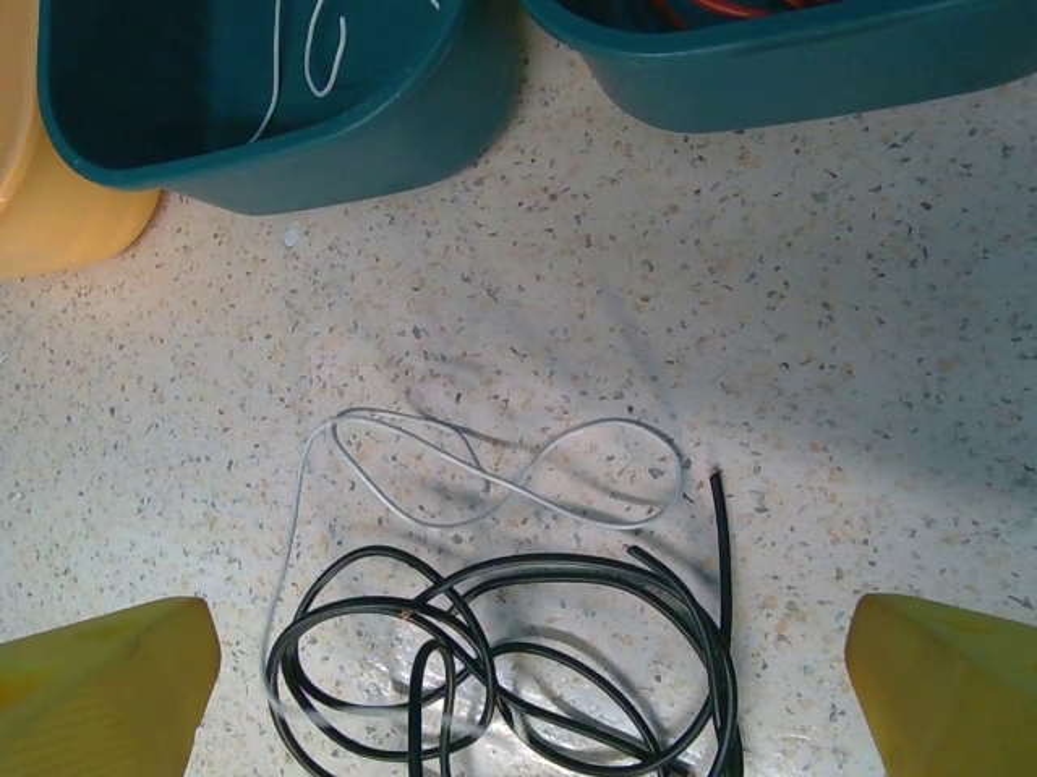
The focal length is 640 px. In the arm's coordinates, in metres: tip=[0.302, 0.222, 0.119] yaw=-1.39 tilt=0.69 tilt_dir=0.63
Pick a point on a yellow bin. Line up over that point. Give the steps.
Yellow bin: at (62, 222)
Spot straight below the gripper: (646, 557)
Offset right in the image ≈ -0.212 m
Offset up in the image ≈ 0.124 m
Image right, in the arm's axes = (cos(yaw), sin(yaw)) = (cos(-1.39), sin(-1.39)) = (0.180, -0.984)
Image up, in the arm's axes = (-sin(yaw), cos(yaw)) = (0.984, 0.180)
Move = offset right * image right + offset up * image up = -0.212 * (0.180, -0.984) + 0.124 * (0.984, 0.180) = (0.084, 0.231) m
New position = tip + move = (0.302, 0.222) + (0.084, 0.231) = (0.386, 0.453) m
Length of the move = sqrt(0.084^2 + 0.231^2) = 0.246 m
Lined up before moving (within 0.02 m)? 0.246 >= 0.02, so no
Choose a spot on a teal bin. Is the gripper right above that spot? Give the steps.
Teal bin: at (156, 89)
Spot straight below the gripper: (646, 557)
Offset right in the image ≈ -0.177 m
Offset up in the image ≈ 0.177 m
Image right, in the arm's axes = (cos(yaw), sin(yaw)) = (cos(-1.39), sin(-1.39)) = (0.180, -0.984)
Image up, in the arm's axes = (-sin(yaw), cos(yaw)) = (0.984, 0.180)
Move = offset right * image right + offset up * image up = -0.177 * (0.180, -0.984) + 0.177 * (0.984, 0.180) = (0.142, 0.206) m
New position = tip + move = (0.302, 0.222) + (0.142, 0.206) = (0.444, 0.428) m
Length of the move = sqrt(0.142^2 + 0.206^2) = 0.250 m
Lined up (within 0.02 m)? 0.250 >= 0.02, so no
